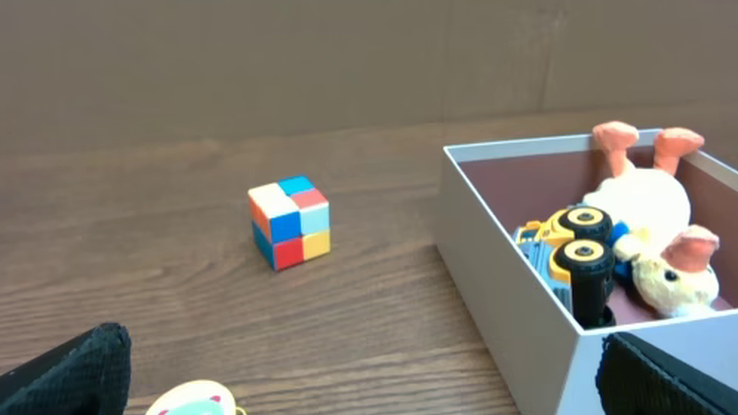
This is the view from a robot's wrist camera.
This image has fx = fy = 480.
Operator: If the image were rotated by two quarter turns, would the plush duck near (667, 248) sit on the right or left?
Robot: left
Operator: Which border of the frame, left or right, lies nearest the plush duck near (667, 248)?
Robot: right
